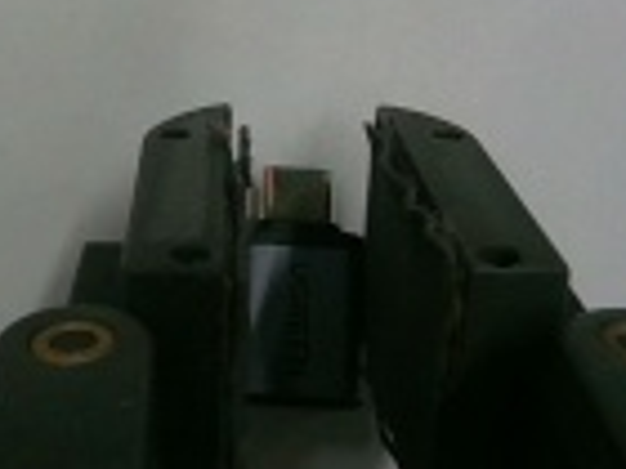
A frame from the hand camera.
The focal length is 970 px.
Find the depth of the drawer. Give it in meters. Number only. Not in this picture
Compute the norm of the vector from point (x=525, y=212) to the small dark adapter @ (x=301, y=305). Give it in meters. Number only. 0.023
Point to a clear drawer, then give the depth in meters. Not in frame
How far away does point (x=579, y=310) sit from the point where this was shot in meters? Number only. 0.076
